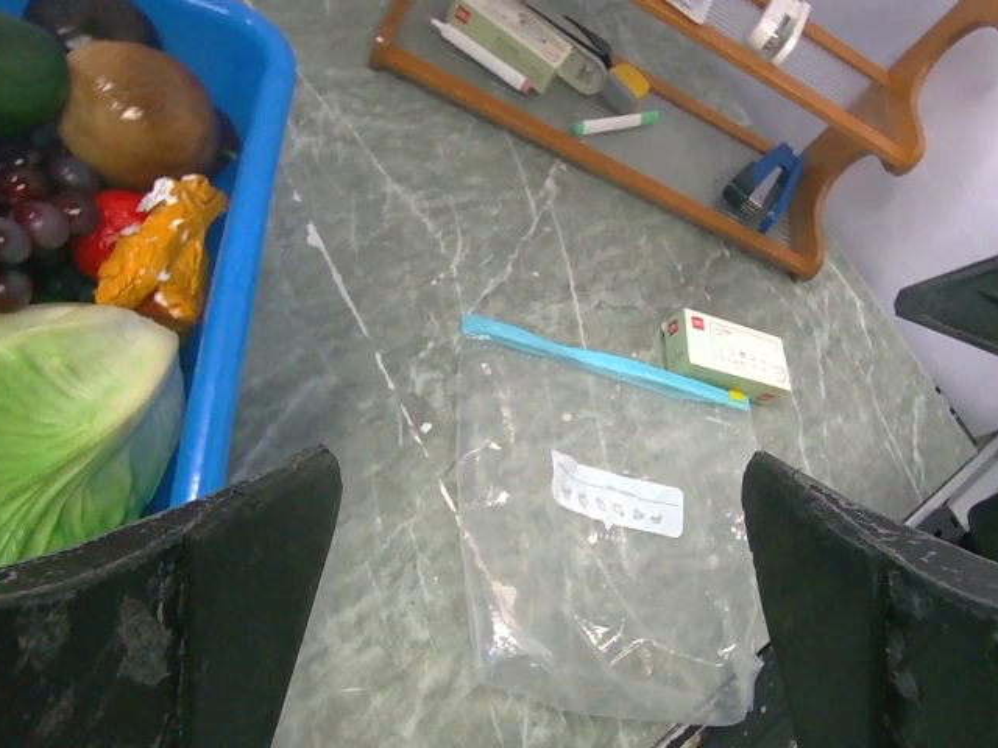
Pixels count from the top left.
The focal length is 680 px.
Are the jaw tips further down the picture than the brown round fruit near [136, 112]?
Yes.
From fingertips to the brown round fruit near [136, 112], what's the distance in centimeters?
Estimated at 32.0 cm.
